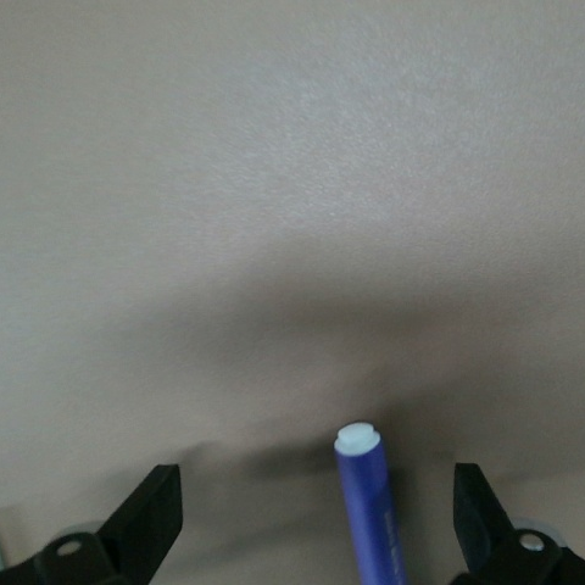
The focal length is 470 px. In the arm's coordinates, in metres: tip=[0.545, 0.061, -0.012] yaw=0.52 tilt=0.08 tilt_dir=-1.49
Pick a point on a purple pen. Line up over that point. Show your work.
Purple pen: pixel (368, 513)
Going straight down, the gripper lands at: (317, 476)
Error right in the image ≈ 0.018 m
Error up in the image ≈ -0.005 m
Image right, in the arm's axes = (cos(yaw), sin(yaw)) = (cos(0.52), sin(0.52)) = (0.868, 0.497)
Image up, in the arm's axes = (-sin(yaw), cos(yaw)) = (-0.497, 0.868)
Move = error right · image right + error up · image up = 0.018 · (0.868, 0.497) + (-0.005) · (-0.497, 0.868) = (0.018, 0.005) m
Target = tip + move = (0.545, 0.061) + (0.018, 0.005) = (0.563, 0.066) m
Distance to move = √(0.018² + 0.005²) = 0.019 m
Lined up already (within 0.02 m)? 0.019 < 0.02, so yes
